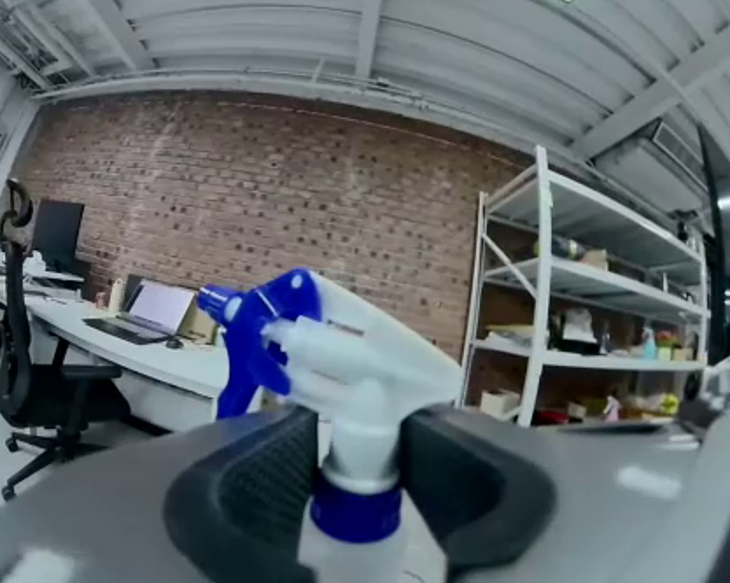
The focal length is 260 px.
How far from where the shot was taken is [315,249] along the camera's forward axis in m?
1.53

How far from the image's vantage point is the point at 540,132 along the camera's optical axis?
6.120 ft

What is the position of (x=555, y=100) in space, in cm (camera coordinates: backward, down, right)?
(-150.8, -143.8, 150.3)

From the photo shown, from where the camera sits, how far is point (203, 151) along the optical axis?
1466 mm

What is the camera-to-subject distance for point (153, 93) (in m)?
1.43

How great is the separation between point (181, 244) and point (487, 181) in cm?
210.9

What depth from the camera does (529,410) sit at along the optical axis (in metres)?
0.96

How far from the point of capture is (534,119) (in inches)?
69.67

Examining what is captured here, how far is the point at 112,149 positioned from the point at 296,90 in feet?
5.00

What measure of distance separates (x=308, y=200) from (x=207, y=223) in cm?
65.9

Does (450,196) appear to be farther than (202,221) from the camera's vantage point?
Yes

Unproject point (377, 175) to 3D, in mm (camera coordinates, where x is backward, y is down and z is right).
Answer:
(-1603, -743, 85)

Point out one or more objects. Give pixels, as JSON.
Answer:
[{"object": "bottle", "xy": [349, 351]}]

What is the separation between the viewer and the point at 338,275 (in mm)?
1534

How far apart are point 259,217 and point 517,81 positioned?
2.07m

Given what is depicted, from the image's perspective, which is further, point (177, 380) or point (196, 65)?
point (196, 65)

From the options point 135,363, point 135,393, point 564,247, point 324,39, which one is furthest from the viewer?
point 324,39

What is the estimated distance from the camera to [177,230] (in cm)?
142.0
